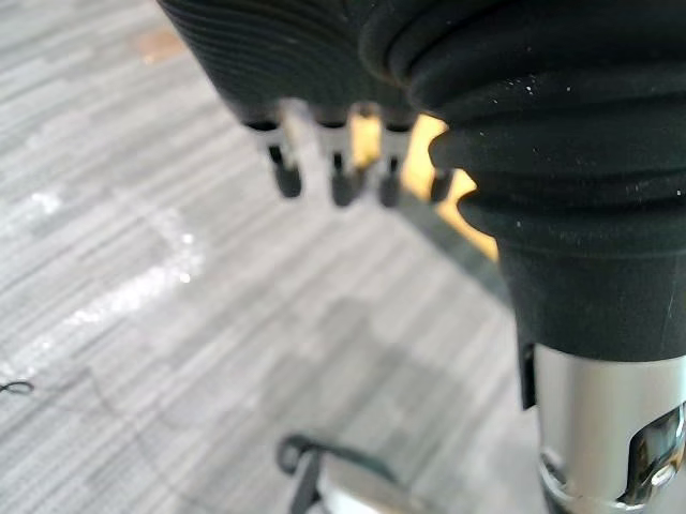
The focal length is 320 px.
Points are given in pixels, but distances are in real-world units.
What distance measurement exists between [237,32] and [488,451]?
1.932ft

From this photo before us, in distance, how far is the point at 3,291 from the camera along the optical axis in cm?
51.3

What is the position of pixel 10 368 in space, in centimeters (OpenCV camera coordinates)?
(-50.3, 14.8, 47.2)

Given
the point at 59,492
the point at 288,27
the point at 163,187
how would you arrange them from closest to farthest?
the point at 288,27, the point at 59,492, the point at 163,187

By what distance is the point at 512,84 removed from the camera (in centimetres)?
4.9

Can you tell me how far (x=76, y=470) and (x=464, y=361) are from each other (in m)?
0.583

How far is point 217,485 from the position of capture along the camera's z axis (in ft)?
1.466

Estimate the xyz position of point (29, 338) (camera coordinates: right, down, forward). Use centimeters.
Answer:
(-49.2, 10.8, 49.2)

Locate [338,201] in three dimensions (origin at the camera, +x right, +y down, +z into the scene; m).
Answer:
(-0.009, -0.042, 0.206)

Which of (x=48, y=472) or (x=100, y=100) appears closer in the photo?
(x=48, y=472)

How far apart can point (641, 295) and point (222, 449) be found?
1.753ft

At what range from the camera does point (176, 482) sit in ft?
1.455

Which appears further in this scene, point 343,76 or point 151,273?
point 151,273

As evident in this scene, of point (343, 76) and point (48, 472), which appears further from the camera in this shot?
point (48, 472)

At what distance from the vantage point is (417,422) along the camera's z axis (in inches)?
19.84

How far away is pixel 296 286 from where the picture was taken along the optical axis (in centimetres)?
57.2

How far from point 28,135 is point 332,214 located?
2.062 ft

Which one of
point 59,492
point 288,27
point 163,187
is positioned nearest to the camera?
point 288,27

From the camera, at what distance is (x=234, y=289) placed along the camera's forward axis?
1.836ft

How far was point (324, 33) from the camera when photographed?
0.065 metres

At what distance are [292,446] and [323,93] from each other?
0.502m

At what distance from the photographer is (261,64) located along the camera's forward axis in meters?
0.075

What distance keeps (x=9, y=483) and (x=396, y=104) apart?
66.2 cm
